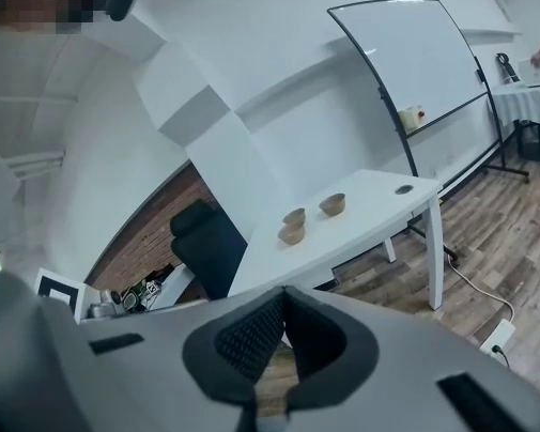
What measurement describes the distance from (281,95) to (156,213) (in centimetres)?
144.4

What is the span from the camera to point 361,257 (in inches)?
48.38

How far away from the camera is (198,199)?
3.924 ft

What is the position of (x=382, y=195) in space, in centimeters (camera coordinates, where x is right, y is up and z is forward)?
(40.5, 7.4, 49.8)

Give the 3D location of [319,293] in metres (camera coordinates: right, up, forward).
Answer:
(0.030, -0.050, 0.094)

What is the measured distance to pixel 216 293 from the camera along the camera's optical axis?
110.4cm

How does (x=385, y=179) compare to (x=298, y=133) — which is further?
(x=298, y=133)

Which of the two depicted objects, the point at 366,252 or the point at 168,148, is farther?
the point at 366,252

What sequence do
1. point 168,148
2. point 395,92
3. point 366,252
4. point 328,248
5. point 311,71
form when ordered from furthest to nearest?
point 366,252, point 168,148, point 311,71, point 395,92, point 328,248

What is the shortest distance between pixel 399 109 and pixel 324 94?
50.4 centimetres

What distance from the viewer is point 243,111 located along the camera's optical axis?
94.5 cm

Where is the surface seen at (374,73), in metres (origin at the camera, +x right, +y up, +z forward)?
(0.537, 0.755, 0.564)

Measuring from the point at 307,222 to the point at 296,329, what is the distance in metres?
0.60

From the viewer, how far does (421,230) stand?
936 millimetres

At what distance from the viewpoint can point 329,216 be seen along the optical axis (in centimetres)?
60.8

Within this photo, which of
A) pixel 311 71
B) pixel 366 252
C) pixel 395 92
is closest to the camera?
pixel 395 92

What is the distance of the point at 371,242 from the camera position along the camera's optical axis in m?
0.41

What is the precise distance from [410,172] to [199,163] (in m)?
1.57

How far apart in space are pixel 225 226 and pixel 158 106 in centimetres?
89.5

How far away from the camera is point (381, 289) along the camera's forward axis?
35.01 inches

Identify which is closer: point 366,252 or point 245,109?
point 245,109

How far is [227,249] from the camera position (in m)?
1.15

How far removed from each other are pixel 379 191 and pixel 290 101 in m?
0.85
